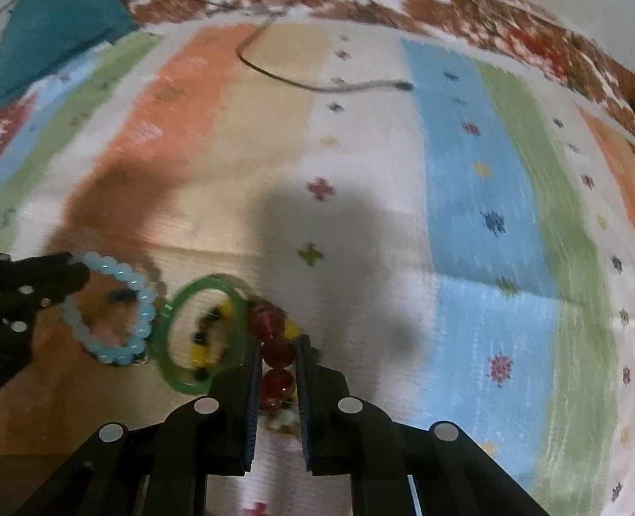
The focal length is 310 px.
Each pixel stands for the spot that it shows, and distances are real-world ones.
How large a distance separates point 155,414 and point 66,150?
1.020ft

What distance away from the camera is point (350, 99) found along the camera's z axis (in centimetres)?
28.6

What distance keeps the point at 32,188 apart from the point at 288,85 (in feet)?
1.02

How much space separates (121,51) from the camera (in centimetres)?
36.5

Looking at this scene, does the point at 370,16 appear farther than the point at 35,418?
Yes

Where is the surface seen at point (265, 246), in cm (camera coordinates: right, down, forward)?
(-3.5, -0.8, 20.8)

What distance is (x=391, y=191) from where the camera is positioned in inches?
9.12

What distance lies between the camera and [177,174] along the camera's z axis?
0.24 meters

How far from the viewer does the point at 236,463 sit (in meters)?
0.06

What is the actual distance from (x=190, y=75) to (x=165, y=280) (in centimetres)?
26.9

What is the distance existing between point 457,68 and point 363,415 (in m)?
0.45

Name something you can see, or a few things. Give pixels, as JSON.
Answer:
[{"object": "green bangle", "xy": [173, 331]}, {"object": "red bead bracelet", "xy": [277, 349]}, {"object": "ring", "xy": [143, 311]}]

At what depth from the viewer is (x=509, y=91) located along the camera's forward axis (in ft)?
1.10

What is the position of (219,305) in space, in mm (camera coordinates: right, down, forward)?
(-62, 31, 191)

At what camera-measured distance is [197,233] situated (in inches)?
8.39

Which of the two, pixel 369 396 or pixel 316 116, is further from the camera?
pixel 316 116

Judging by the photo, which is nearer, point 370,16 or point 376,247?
point 376,247

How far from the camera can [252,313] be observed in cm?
18.8
